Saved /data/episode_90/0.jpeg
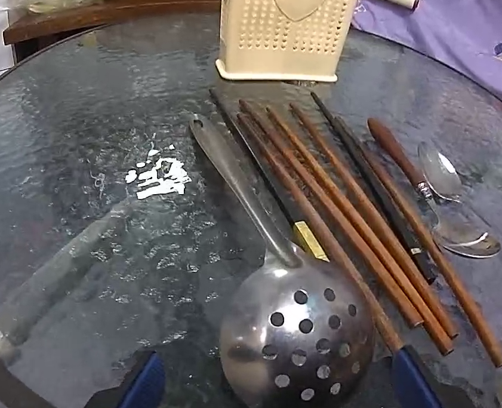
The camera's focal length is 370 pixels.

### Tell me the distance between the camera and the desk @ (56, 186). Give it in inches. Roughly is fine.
9 inches

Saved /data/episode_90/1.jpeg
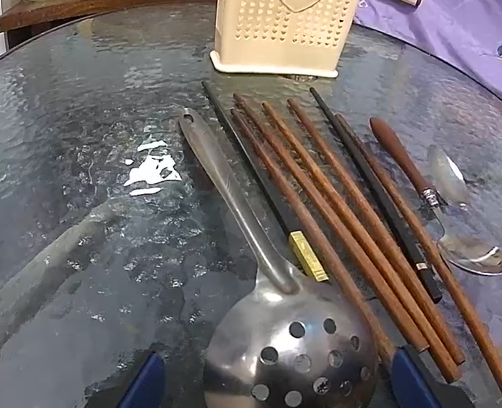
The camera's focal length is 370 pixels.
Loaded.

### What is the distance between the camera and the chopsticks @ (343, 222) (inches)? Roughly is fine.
8 inches

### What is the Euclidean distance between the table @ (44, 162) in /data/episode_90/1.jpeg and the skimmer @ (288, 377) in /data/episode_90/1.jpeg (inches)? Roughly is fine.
9 inches

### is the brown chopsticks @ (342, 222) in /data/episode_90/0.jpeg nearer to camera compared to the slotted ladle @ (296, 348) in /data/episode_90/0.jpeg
no

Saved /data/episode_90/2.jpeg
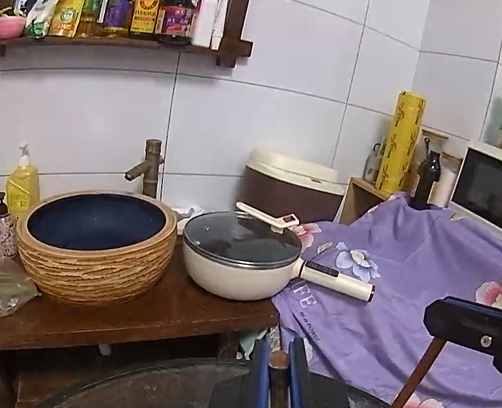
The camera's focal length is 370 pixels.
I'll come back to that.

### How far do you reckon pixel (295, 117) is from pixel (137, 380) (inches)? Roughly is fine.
37 inches

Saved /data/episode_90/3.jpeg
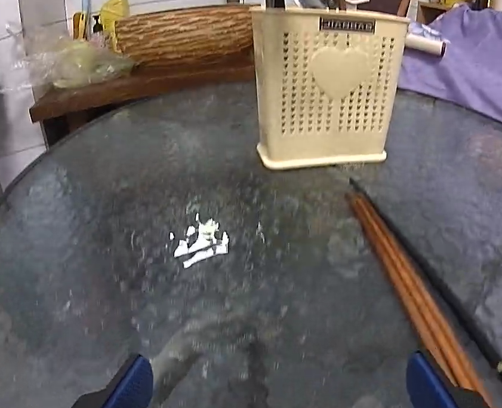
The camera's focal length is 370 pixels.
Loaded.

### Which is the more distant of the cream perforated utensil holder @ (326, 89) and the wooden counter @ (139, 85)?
the wooden counter

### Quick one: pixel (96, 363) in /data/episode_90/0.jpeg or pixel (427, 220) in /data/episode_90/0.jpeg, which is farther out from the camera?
pixel (427, 220) in /data/episode_90/0.jpeg

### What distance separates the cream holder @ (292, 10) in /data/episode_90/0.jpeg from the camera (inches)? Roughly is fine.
13 inches

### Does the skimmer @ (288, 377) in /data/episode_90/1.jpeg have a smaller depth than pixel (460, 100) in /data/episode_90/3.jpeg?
yes

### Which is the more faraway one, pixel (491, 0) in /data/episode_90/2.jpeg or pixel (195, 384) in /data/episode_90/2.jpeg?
pixel (491, 0) in /data/episode_90/2.jpeg

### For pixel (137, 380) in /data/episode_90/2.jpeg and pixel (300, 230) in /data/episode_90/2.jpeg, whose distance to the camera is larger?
pixel (300, 230) in /data/episode_90/2.jpeg

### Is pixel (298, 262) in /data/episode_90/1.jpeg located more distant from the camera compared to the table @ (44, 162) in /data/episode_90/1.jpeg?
no

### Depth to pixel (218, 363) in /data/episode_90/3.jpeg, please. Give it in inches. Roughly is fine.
7 inches

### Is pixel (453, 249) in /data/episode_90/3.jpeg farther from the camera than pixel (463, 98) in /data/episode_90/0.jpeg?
no

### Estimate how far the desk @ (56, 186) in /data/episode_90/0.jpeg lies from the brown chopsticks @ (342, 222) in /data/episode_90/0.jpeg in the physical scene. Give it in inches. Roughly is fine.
8 inches

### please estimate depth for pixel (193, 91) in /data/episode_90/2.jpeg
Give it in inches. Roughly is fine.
41 inches

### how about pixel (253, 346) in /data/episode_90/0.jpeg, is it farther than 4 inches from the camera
yes

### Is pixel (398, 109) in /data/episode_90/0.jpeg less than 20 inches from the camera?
yes

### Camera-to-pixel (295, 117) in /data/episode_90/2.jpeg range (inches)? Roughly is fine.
47 inches

